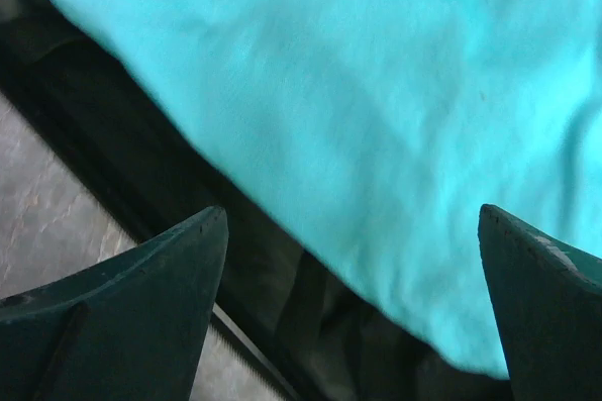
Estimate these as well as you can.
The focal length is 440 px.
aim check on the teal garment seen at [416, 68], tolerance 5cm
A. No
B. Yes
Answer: B
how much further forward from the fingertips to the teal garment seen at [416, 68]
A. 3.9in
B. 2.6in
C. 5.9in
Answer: B
